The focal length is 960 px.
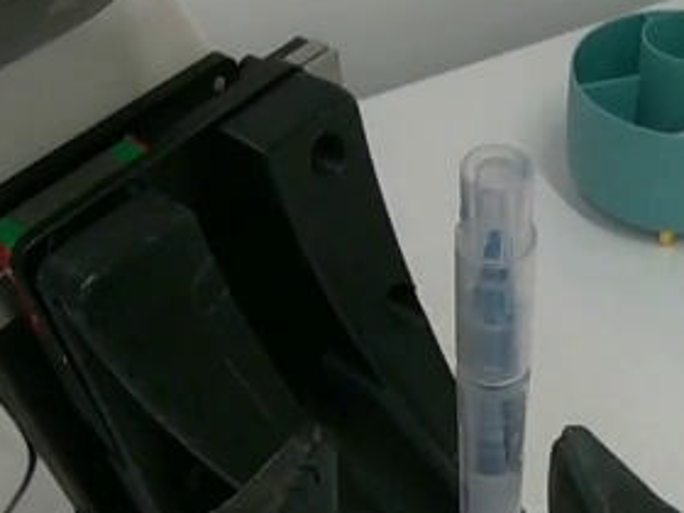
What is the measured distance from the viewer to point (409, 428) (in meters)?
0.18

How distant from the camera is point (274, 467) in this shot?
12.6 centimetres

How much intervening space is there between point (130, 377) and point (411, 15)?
0.74 m

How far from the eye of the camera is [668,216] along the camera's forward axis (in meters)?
0.59

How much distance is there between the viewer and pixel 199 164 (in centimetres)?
16.4

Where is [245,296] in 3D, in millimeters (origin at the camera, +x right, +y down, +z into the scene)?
(-18, 8, 183)

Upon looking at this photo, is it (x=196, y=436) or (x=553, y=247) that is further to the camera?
(x=553, y=247)

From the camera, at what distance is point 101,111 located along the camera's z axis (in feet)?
0.55

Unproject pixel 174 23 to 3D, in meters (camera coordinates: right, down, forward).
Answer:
(-0.028, -0.040, 0.173)

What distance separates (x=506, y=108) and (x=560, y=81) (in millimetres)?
55

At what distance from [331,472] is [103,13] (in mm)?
84

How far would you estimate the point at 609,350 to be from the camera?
1.818 feet

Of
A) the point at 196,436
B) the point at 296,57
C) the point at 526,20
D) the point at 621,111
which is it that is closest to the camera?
the point at 196,436

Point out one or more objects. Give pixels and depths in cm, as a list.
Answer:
- teal organiser [677, 174]: 56.6 cm

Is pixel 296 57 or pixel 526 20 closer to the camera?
pixel 296 57

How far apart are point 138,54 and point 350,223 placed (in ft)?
0.15

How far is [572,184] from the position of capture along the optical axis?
66.8 cm

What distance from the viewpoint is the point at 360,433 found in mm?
179
